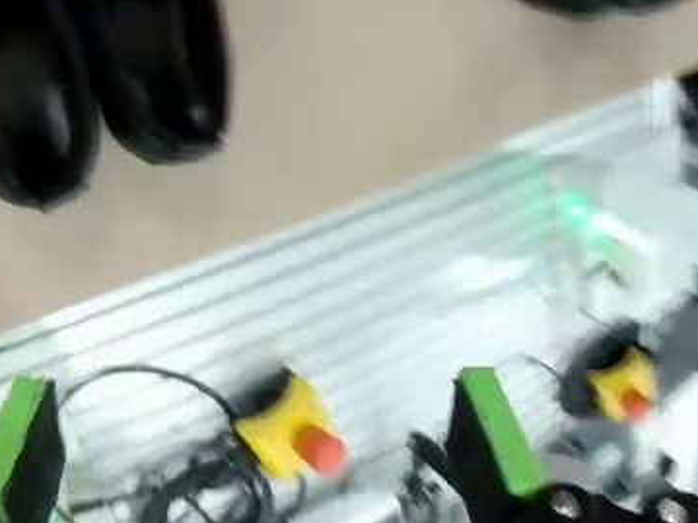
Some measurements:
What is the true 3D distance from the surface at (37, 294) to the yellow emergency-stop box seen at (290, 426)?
30.4 cm

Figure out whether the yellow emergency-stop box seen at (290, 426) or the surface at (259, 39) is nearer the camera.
the surface at (259, 39)

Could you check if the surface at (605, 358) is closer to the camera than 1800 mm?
yes

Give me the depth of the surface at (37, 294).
40.6 cm

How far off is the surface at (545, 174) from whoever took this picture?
77.8 cm

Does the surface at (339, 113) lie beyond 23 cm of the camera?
yes

